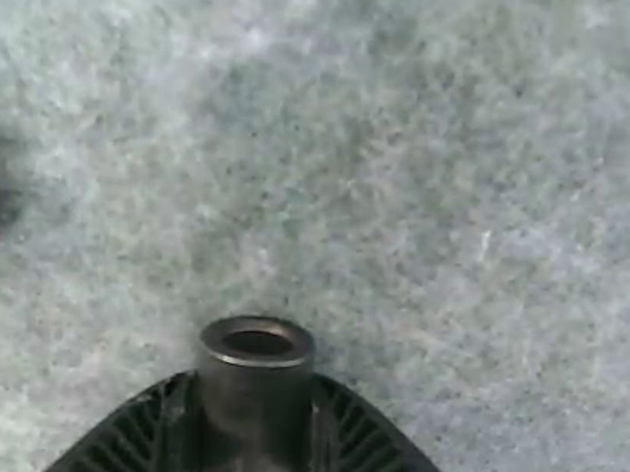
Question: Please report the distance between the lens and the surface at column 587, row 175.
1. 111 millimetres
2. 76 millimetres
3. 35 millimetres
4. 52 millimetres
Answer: 1.

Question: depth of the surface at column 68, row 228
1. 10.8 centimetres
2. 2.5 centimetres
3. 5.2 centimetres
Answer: 1.

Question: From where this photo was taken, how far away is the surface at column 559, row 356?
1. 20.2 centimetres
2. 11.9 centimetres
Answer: 2.

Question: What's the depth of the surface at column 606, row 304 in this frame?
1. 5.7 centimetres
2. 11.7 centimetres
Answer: 2.

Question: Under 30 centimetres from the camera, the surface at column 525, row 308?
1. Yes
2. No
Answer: 1.

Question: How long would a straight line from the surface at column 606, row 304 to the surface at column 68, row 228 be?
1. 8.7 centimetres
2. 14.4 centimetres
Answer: 1.

